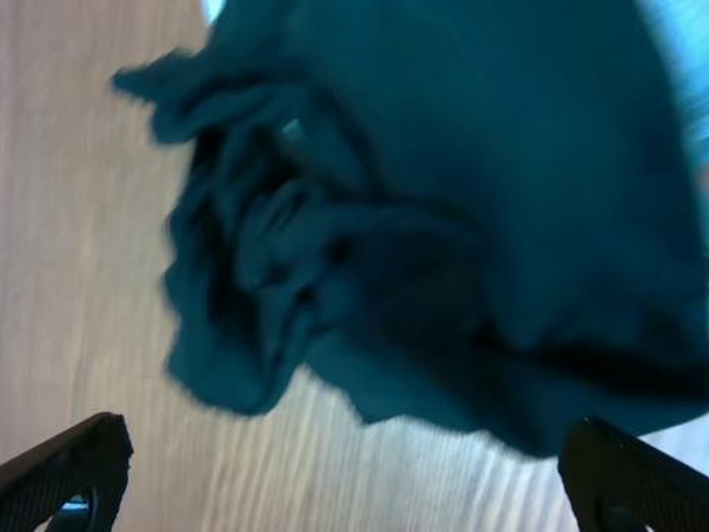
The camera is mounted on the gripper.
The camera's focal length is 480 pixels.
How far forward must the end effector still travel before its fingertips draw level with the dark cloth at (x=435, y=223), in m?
0.073

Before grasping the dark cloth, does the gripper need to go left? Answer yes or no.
no

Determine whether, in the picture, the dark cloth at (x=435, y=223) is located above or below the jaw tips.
above

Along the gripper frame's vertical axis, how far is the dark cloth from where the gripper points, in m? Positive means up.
+0.019

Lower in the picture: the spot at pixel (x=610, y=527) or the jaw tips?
the spot at pixel (x=610, y=527)

